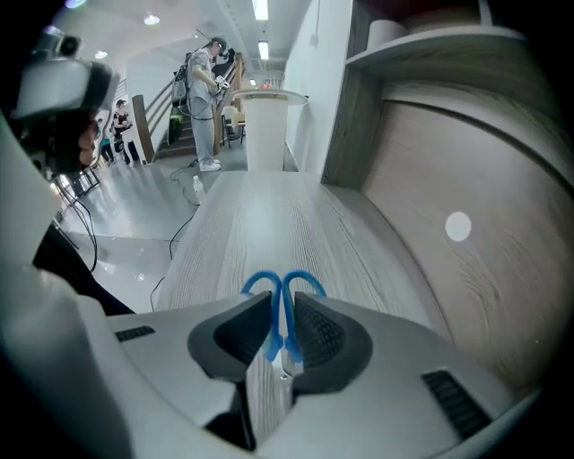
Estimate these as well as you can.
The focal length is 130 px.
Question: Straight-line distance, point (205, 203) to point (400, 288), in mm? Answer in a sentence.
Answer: The straight-line distance between point (205, 203) and point (400, 288) is 429 mm.

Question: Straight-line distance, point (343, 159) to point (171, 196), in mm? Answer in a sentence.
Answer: The straight-line distance between point (343, 159) and point (171, 196) is 1367 mm.

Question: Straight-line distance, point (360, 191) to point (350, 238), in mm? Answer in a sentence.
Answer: The straight-line distance between point (360, 191) and point (350, 238) is 229 mm.

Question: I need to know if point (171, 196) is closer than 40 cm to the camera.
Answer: nope

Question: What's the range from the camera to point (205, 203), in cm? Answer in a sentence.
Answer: In this image, the depth of point (205, 203) is roughly 28.9 cm.

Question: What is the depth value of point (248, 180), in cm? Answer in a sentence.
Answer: Point (248, 180) appears at a camera distance of 37.9 cm.

